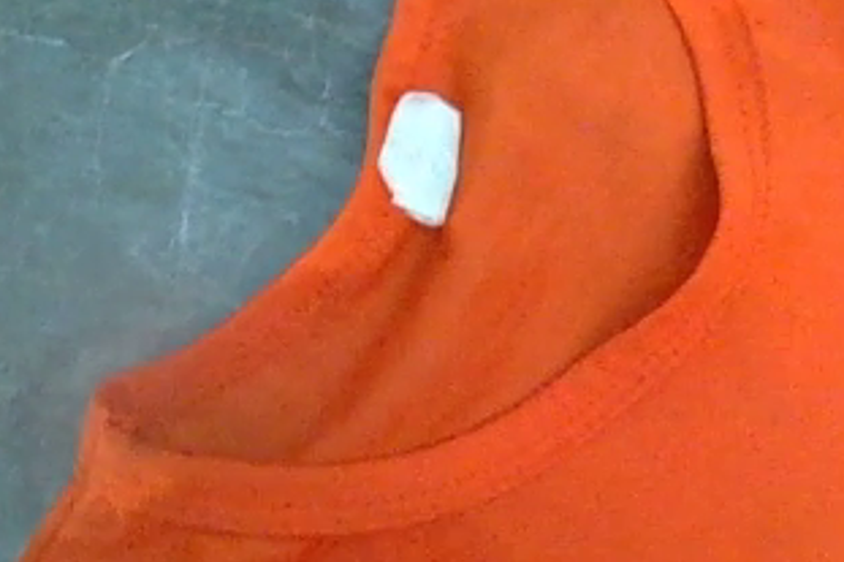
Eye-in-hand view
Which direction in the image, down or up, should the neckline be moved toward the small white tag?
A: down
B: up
B
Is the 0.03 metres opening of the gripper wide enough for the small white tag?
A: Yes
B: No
A
